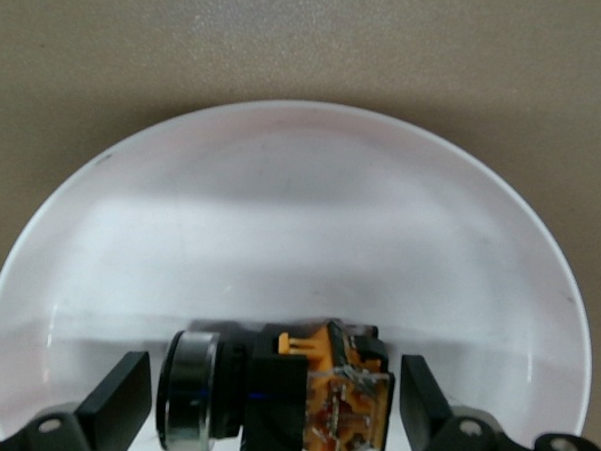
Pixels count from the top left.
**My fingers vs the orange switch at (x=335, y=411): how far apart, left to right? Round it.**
right: 2 centimetres

